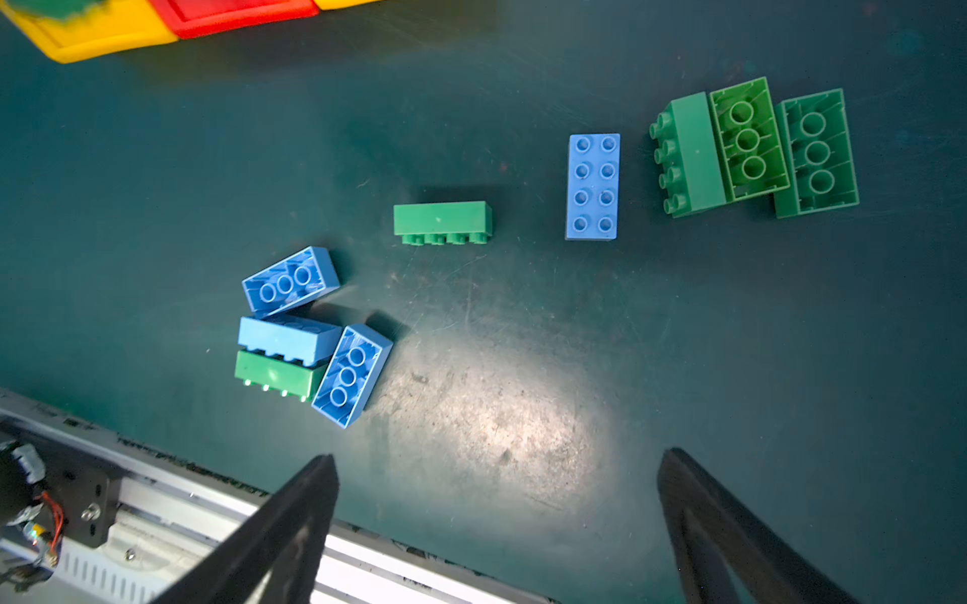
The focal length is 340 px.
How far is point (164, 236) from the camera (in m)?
0.296
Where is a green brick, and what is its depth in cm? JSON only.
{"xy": [814, 131], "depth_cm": 20.4}
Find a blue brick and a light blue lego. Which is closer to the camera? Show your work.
Blue brick: at (596, 149), depth ≈ 22.1 cm
Light blue lego: at (297, 280), depth ≈ 25.2 cm
Comparison: 22.1 < 25.2
Closer to the camera: blue brick
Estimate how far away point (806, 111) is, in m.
0.210
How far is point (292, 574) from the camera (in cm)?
8.0
